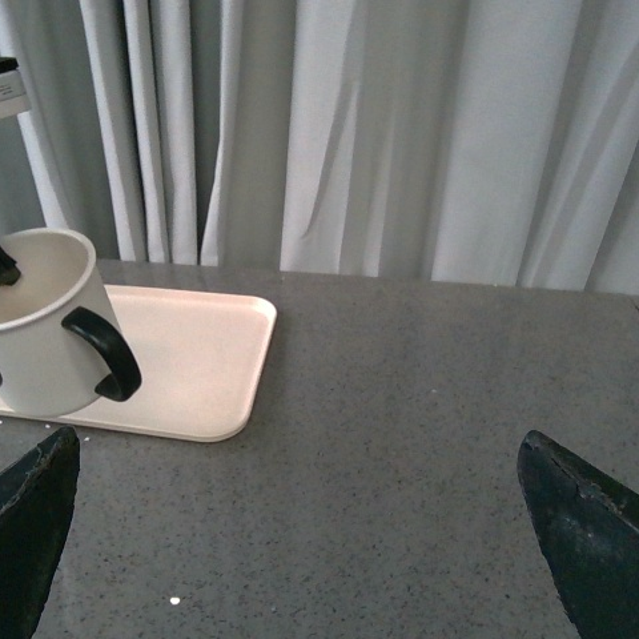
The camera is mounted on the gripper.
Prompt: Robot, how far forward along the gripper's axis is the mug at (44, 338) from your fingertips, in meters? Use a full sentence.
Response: In the gripper's forward direction, the gap from the tips to the mug at (44, 338) measures 0.182m.

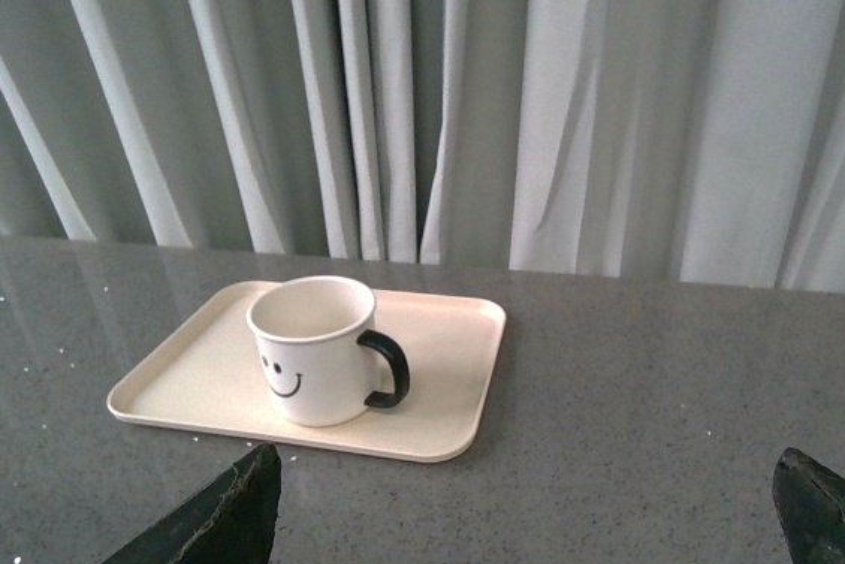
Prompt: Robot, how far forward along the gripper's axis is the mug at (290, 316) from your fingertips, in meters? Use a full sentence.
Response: In the gripper's forward direction, the gap from the tips to the mug at (290, 316) measures 0.350m.

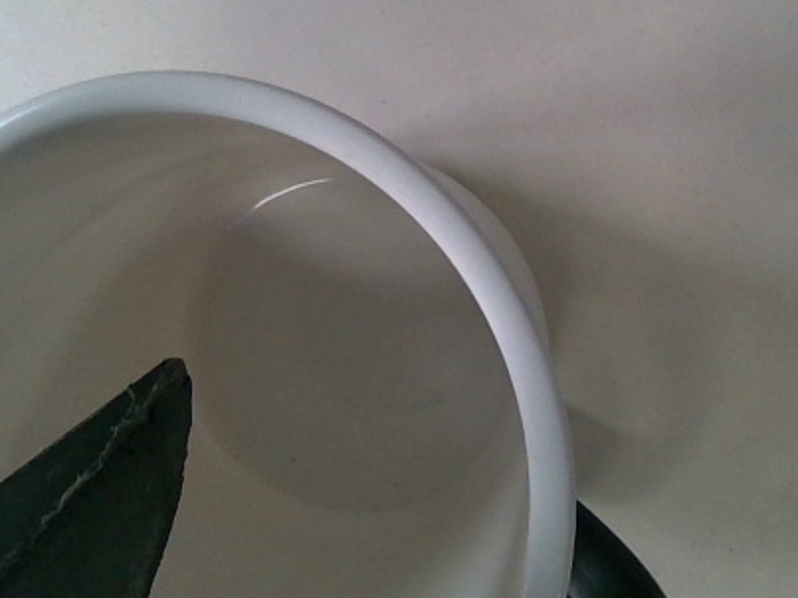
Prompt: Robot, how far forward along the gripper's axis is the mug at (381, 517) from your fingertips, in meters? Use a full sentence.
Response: In the gripper's forward direction, the gap from the tips to the mug at (381, 517) measures 0.038m.

